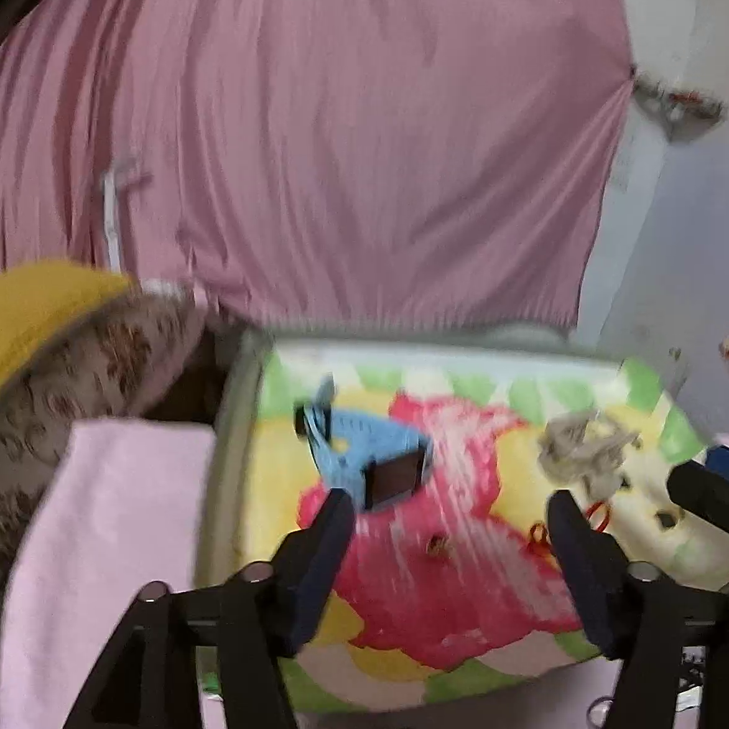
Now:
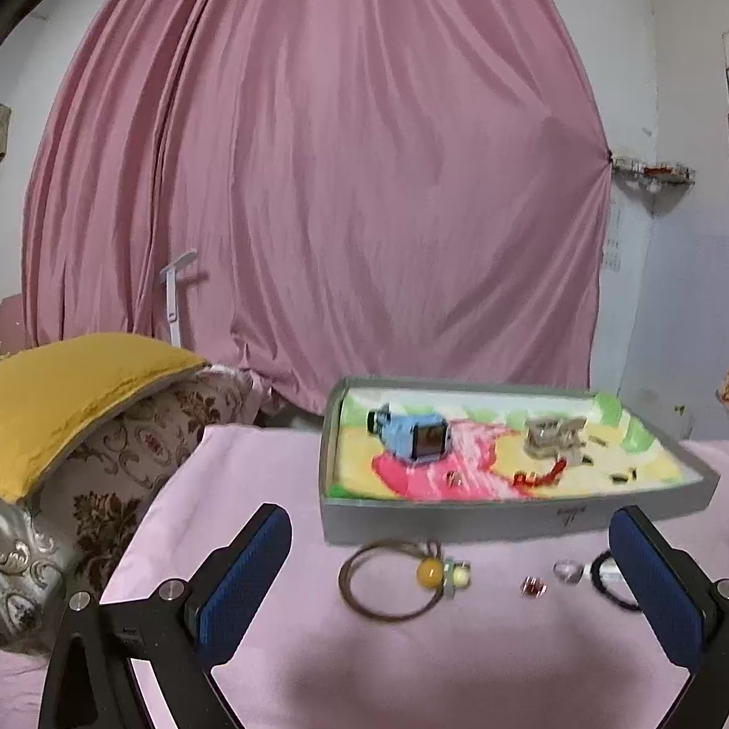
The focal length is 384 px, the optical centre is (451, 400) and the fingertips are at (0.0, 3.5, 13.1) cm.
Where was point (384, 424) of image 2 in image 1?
[319, 443]
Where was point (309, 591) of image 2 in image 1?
out of view
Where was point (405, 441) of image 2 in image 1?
[352, 487]
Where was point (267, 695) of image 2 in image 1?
out of view
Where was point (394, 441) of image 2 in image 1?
[334, 483]
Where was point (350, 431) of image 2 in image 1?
[269, 430]
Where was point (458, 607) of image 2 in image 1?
out of view
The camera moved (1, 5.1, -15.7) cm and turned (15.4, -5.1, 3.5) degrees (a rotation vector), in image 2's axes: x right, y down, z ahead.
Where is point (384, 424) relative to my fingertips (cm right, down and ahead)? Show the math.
Same point in image 1: (319, 443)
Lens distortion: small
With the camera's turn undone = (319, 443) rotated by (-15.4, 5.1, -3.5) degrees = (355, 558)
Parallax in y = 558 - 424 = 134 px
Pixels from centre = 558 - 400 = 158 px
Depth = (focal length × move down - pixels from centre × move ahead) / parallax = (384 × 5.1 - 158 × (-15.7)) / 134 = (1958.4 - (-2480.6)) / 134 = 4439 / 134 = 33.1 cm
Right of the camera = (x - centre x) × depth / focal length = (384 - 451) × 33.1 / 384 = -5.8 cm
Down from the camera = (y - centre y) × depth / focal length = (424 - 400) × 33.1 / 384 = 2.1 cm
Offset = (right, down, depth) - fingertips = (-5.8, 2.1, 33.1) - (0.0, 3.5, 13.1) = (-5.8, -1.4, 20.0) cm
Between the fingers? no
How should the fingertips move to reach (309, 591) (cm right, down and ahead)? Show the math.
Same point in image 1: out of view, so can't triangulate
Depth ≈ 18.7 cm
Right of the camera ≈ -8.0 cm
Down from the camera ≈ 10.8 cm
Offset = (right, down, depth) - fingertips = (-8.0, 10.8, 18.7) - (0.0, 3.5, 13.1) = (-8.0, 7.3, 5.6) cm
Between the fingers? no
